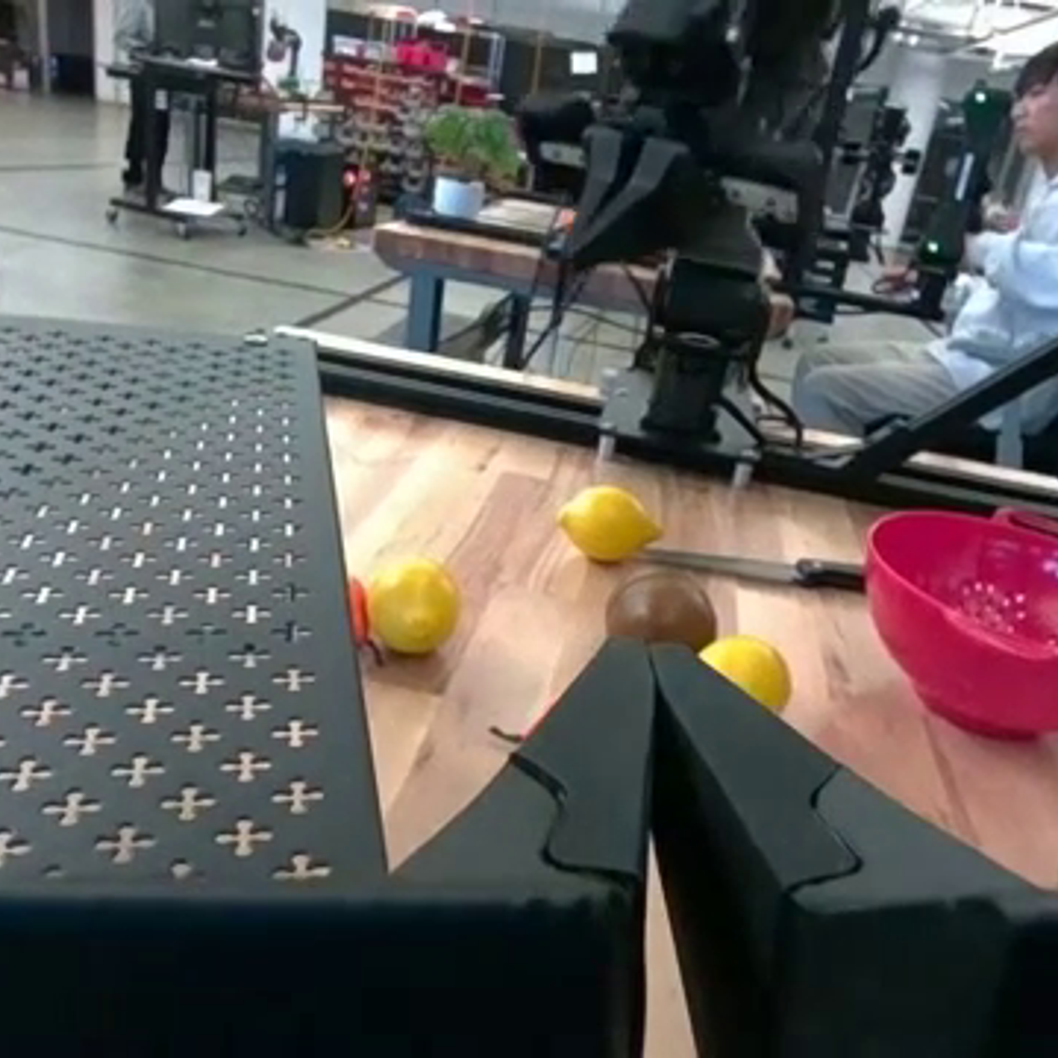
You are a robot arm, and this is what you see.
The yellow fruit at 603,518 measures 1.8 inches across.
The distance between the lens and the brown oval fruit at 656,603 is 17.4 inches.
